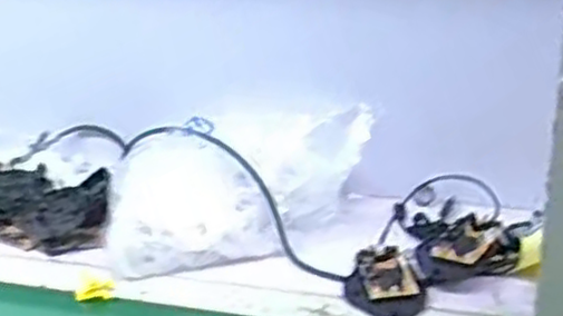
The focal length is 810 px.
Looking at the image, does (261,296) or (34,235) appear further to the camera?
(34,235)

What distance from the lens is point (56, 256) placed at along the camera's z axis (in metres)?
0.84

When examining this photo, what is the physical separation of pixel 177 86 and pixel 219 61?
6.7 centimetres

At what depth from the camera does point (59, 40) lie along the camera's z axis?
1.03 m

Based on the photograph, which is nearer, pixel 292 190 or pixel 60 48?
pixel 292 190

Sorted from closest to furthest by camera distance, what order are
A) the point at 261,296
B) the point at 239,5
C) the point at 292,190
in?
the point at 261,296 → the point at 292,190 → the point at 239,5

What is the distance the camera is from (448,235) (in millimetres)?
820

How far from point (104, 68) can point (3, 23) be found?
0.14 meters

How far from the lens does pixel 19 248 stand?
2.848 feet

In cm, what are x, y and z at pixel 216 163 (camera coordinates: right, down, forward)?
(-7.1, 0.6, 89.1)

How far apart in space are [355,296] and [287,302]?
0.210ft

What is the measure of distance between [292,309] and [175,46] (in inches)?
15.64

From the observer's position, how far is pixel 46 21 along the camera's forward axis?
1029 mm

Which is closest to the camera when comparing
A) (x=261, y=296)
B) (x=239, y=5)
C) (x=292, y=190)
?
(x=261, y=296)

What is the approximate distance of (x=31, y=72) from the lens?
3.439 feet

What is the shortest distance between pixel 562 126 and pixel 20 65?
701mm

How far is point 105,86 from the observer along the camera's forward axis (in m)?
1.04

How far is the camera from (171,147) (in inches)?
35.08

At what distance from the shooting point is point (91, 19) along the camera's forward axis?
3.354 ft

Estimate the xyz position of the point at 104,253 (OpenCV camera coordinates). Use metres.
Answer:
(-0.180, 0.097, 0.816)

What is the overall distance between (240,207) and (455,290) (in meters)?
0.23

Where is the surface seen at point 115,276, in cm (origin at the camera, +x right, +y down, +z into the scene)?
(-16.6, 11.9, 80.2)

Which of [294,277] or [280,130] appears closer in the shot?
[294,277]
